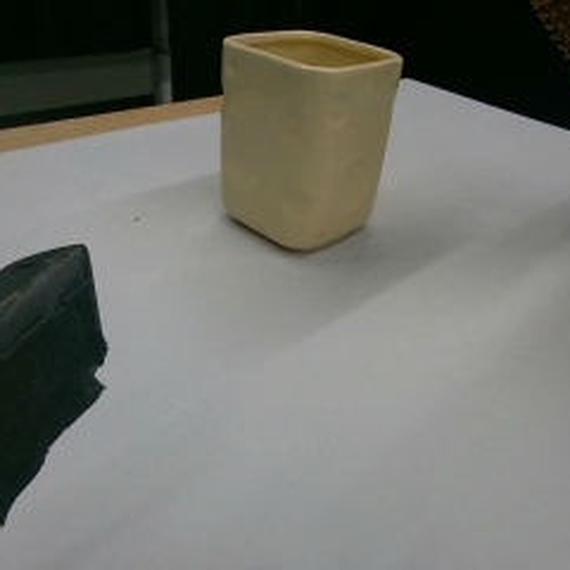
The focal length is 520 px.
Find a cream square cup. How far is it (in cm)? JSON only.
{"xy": [309, 79], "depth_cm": 25.2}
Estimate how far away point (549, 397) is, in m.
0.243
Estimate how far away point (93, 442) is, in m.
0.194
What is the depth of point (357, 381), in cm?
23.8
